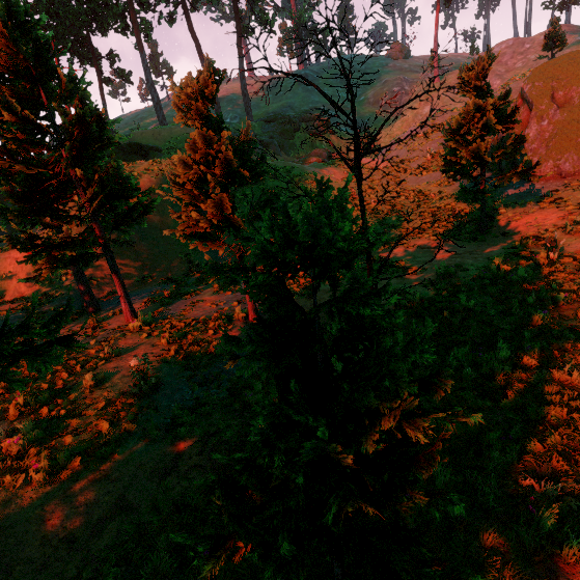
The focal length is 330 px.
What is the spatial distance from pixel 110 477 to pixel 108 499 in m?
0.37

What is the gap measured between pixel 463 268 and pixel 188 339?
8.39m

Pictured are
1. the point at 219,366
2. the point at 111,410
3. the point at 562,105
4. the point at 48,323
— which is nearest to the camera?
the point at 48,323

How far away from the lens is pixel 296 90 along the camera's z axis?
57.6m

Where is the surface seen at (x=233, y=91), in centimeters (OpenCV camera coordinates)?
(-1023, -3618, 6137)

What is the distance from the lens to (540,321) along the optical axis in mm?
6802

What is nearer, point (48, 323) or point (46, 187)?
point (48, 323)

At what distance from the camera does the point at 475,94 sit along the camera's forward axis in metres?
11.7

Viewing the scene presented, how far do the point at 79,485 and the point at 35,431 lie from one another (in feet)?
5.62

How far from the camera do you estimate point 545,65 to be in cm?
1512

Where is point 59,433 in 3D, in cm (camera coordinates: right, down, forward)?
(-394, 245, 570)

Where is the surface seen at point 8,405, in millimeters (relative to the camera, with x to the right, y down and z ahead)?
(-5683, 2332, 6758)

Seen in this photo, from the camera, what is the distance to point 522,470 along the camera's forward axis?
157 inches

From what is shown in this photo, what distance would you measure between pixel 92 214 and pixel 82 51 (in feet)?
137

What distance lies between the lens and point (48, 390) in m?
7.23

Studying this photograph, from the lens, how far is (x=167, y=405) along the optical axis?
604cm

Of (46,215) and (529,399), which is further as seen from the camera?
(46,215)

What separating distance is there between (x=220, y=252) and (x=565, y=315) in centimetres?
796

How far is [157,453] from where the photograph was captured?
4.88m

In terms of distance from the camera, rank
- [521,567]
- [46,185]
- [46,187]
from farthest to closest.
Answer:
[46,185]
[46,187]
[521,567]

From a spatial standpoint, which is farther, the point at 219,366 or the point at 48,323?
the point at 219,366

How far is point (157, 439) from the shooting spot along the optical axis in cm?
519

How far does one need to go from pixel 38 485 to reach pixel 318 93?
205 feet
